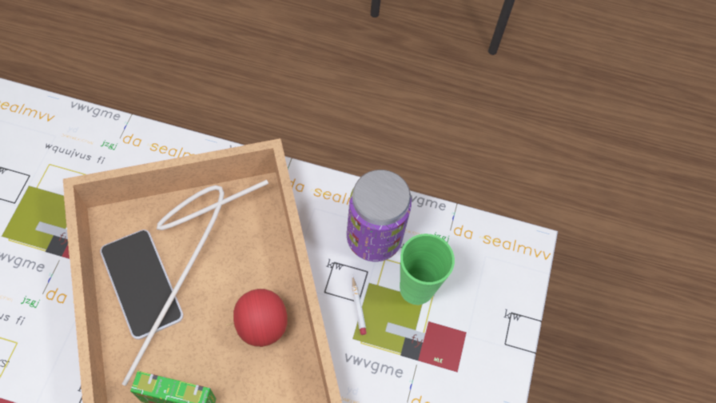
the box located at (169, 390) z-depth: 91.9cm.
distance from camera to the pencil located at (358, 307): 104.0cm.
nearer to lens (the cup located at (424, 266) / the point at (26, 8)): The cup located at (424, 266).
